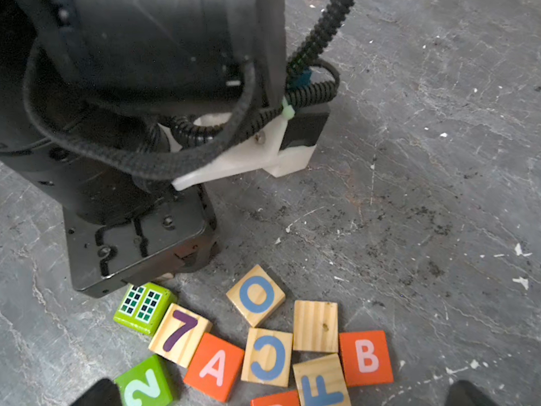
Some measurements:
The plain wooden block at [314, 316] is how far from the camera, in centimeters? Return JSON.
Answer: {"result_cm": 22.9}
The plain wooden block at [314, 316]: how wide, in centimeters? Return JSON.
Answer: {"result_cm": 2.9}
